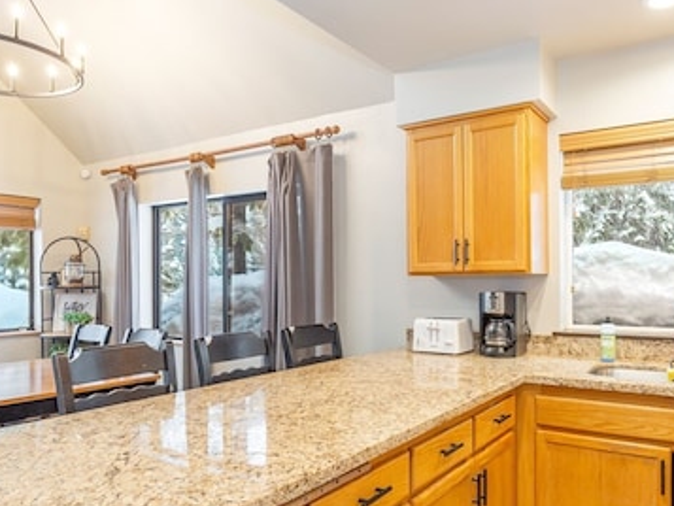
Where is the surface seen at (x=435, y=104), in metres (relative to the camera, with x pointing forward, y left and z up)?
(2.85, -0.52, 0.76)

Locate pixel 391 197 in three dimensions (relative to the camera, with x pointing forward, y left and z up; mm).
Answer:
(3387, -349, 338)

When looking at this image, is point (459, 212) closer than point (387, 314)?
Yes

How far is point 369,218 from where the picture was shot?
3.49m

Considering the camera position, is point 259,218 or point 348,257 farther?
point 259,218

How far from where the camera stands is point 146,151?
4.98 meters

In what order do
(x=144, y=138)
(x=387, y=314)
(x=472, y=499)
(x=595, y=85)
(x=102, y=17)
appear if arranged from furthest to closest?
(x=144, y=138) → (x=102, y=17) → (x=387, y=314) → (x=595, y=85) → (x=472, y=499)

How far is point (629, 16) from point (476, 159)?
0.87m

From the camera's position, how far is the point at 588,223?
2798 mm

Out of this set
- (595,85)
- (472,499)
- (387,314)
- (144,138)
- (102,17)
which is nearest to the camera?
(472,499)

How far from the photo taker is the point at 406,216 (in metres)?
2.98

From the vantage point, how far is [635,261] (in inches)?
104

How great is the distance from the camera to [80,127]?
5118 mm

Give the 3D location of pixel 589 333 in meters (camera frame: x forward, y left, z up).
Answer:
(2.65, -1.28, -0.41)

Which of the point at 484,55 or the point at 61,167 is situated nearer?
the point at 484,55

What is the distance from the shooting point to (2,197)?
5.00 m

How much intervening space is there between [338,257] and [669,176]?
6.39 feet

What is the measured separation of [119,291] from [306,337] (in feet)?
9.18

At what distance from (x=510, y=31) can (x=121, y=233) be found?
372cm

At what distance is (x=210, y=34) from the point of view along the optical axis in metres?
3.63

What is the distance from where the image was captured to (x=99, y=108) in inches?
189

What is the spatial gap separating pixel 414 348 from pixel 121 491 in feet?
6.72

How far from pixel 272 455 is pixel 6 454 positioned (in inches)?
25.1
